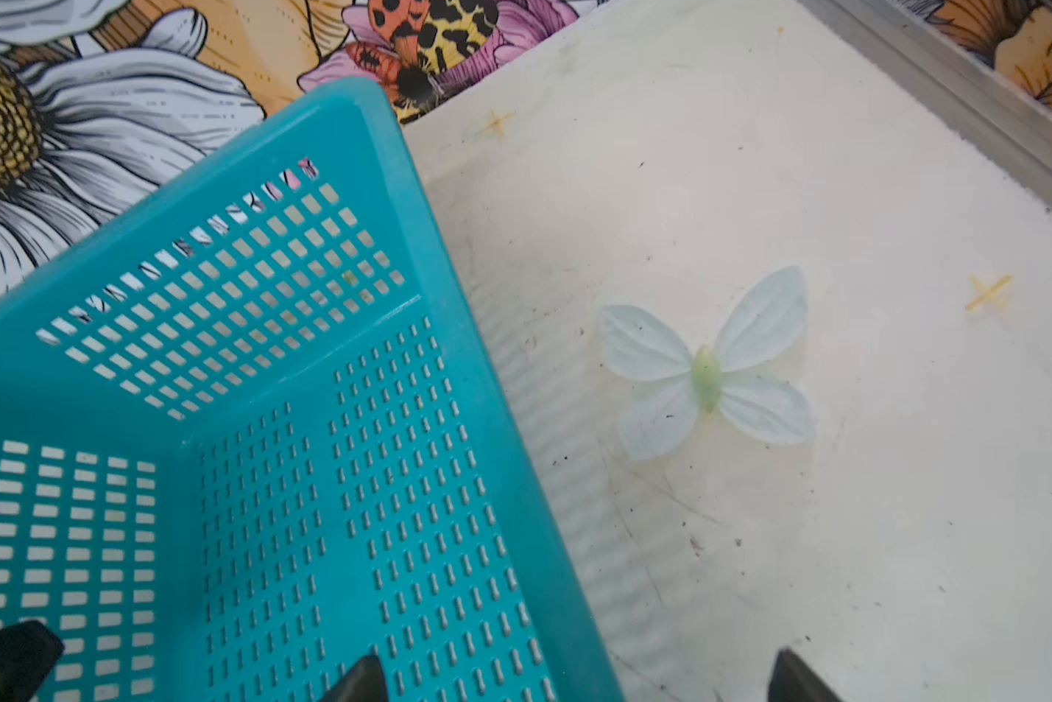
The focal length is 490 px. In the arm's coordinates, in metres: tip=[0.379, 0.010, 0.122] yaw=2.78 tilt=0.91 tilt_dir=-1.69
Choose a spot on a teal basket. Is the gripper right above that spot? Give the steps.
Teal basket: pixel (481, 388)
Going straight down, the gripper lands at: (607, 666)
Error right in the picture ≈ -0.036 m
Error up in the picture ≈ 0.068 m
Picture right, in the arm's axes = (cos(yaw), sin(yaw)) = (cos(2.78), sin(2.78)) = (-0.935, 0.354)
Picture up, in the arm's axes = (-sin(yaw), cos(yaw)) = (-0.354, -0.935)
Move = error right * picture right + error up * picture up = -0.036 * (-0.935, 0.354) + 0.068 * (-0.354, -0.935) = (0.010, -0.076) m
New position = tip + move = (0.379, 0.010) + (0.010, -0.076) = (0.389, -0.066) m
Length of the move = sqrt(0.010^2 + (-0.076)^2) = 0.077 m
Lined up (within 0.02 m)? 0.077 >= 0.02, so no
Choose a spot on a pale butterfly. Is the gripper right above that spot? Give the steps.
Pale butterfly: pixel (706, 373)
Going straight down, the gripper lands at: (607, 666)
Error right in the picture ≈ 0.026 m
Error up in the picture ≈ 0.110 m
Picture right, in the arm's axes = (cos(yaw), sin(yaw)) = (cos(2.78), sin(2.78)) = (-0.935, 0.354)
Picture up, in the arm's axes = (-sin(yaw), cos(yaw)) = (-0.354, -0.935)
Move = error right * picture right + error up * picture up = 0.026 * (-0.935, 0.354) + 0.110 * (-0.354, -0.935) = (-0.063, -0.094) m
New position = tip + move = (0.379, 0.010) + (-0.063, -0.094) = (0.316, -0.084) m
Length of the move = sqrt((-0.063)^2 + (-0.094)^2) = 0.113 m
Lined up (within 0.02 m)? 0.113 >= 0.02, so no
